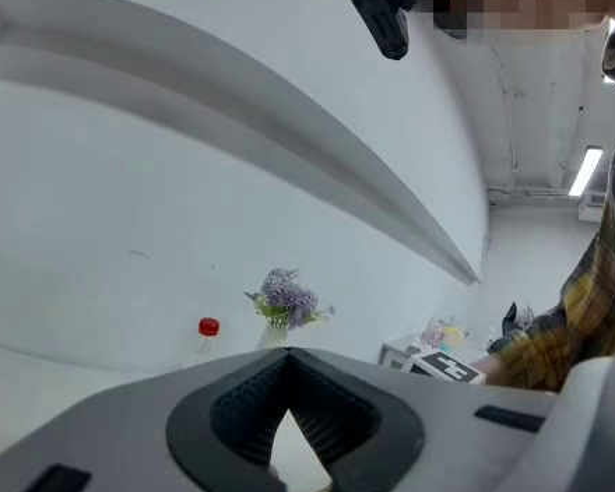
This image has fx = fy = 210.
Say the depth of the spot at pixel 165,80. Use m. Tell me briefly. About 0.349 m.
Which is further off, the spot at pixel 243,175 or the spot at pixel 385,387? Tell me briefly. The spot at pixel 243,175 lies farther out.
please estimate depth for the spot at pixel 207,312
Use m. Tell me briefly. About 0.479 m from the camera.
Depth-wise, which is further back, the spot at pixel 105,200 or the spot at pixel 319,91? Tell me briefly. The spot at pixel 319,91 is the more distant one.
